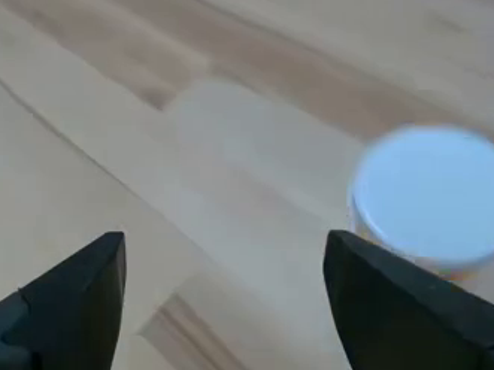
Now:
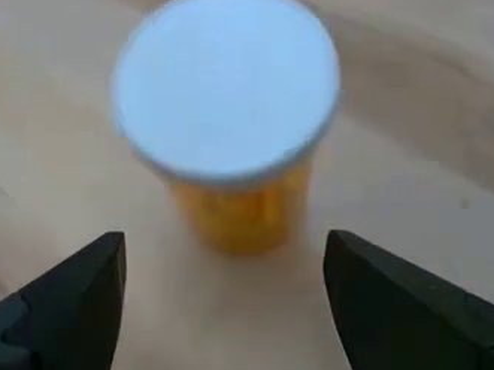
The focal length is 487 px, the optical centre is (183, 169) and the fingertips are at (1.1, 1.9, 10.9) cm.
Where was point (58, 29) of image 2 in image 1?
[241, 122]
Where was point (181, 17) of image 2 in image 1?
[402, 150]
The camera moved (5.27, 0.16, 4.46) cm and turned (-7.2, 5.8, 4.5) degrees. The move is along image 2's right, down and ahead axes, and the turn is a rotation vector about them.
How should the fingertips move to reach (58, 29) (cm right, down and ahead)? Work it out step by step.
Same point in image 1: (241, 122)
Lens distortion: small
Corrected for the turn = (241, 122) rotated by (7.2, -5.8, -4.5) degrees = (186, 57)
Shift in x = 186 - 58 = 128 px
Pixels from centre = 186 - 183 = 3 px
Depth = (focal length · move right - pixels from centre · move ahead) / shift = (487 · 5.27 - 3 · 4.46) / 128 = (2566.49 - 13.38) / 128 = 2553.11 / 128 = 19.9 cm
Right of the camera = (x - centre x) · depth / focal length = (58 - 183) · 19.9 / 487 = -5.1 cm
Down from the camera = (y - centre y) · depth / focal length = (29 - 169) · 19.9 / 487 = -5.7 cm
From the fingertips = (right, down, depth) - fingertips = (-5.1, -5.7, 19.9) - (1.1, 1.9, 10.9) = (-6.2, -7.6, 9.0) cm
If I closed now, would that point be between the fingertips? no
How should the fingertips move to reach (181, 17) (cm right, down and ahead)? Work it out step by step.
Same point in image 1: (402, 150)
Lens distortion: small
Corrected for the turn = (402, 150) rotated by (7.2, -5.8, -4.5) degrees = (343, 75)
Shift in x = 343 - 181 = 162 px
Pixels from centre = 343 - 183 = 160 px
Depth = (focal length · move right - pixels from centre · move ahead) / shift = (487 · 5.27 - 160 · 4.46) / 162 = (2566.49 - 713.6) / 162 = 1852.89 / 162 = 11.4 cm
Right of the camera = (x - centre x) · depth / focal length = (181 - 183) · 11.4 / 487 = 0.0 cm
Down from the camera = (y - centre y) · depth / focal length = (17 - 169) · 11.4 / 487 = -3.6 cm
From the fingertips = (right, down, depth) - fingertips = (0.0, -3.6, 11.4) - (1.1, 1.9, 10.9) = (-1.1, -5.5, 0.5) cm
If I closed now, would that point be between the fingertips? no
